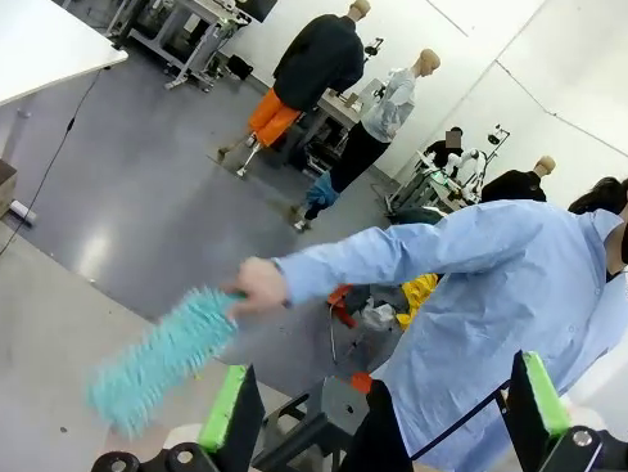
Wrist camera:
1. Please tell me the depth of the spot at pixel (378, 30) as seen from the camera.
5.553 metres or so.
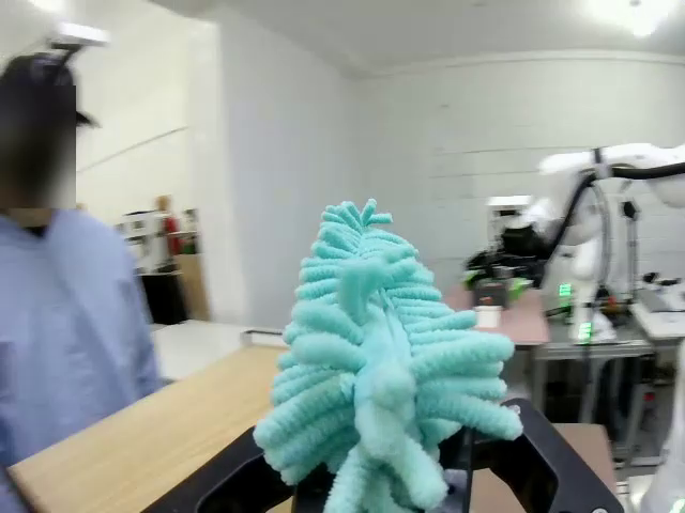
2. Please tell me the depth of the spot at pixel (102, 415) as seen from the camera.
0.514 metres or so.
